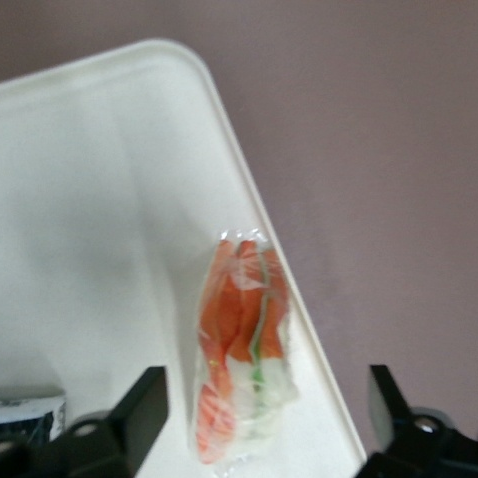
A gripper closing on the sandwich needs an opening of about 0.041 m.
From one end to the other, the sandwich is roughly 0.160 m.
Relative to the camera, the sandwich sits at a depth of 0.180 m.
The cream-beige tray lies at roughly 0.254 m from the camera.
